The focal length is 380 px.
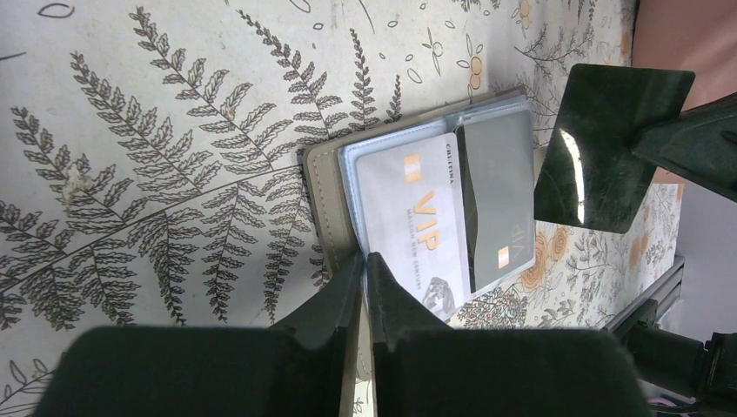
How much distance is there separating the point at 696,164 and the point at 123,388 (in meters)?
0.23

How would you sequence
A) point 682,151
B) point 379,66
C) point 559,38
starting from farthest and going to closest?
point 559,38, point 682,151, point 379,66

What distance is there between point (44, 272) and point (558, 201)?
21.0cm

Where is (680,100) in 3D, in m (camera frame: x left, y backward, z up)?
(-0.145, -0.172, 0.050)

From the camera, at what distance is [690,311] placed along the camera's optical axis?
2.123ft

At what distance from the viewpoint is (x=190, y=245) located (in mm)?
113

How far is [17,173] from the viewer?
0.283 ft

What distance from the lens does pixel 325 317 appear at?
8.3 centimetres

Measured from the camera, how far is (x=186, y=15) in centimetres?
10.5

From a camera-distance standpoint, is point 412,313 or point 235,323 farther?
point 235,323

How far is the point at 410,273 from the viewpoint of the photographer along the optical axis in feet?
0.53

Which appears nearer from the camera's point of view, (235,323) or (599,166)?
(235,323)

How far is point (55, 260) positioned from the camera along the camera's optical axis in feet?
0.30

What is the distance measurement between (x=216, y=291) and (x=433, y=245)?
93 millimetres

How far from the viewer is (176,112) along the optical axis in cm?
10.6

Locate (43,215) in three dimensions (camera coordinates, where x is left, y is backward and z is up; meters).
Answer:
(0.078, -0.090, -0.002)

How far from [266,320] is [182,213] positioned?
4.8cm

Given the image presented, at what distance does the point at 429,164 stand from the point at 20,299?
0.14m

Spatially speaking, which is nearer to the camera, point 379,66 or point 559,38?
point 379,66

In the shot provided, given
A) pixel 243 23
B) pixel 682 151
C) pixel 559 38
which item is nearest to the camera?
pixel 243 23

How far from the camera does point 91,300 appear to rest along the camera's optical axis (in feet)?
0.32

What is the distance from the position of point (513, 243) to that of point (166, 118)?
17.9 cm

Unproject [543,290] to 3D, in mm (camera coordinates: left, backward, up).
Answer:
(-132, -279, -62)
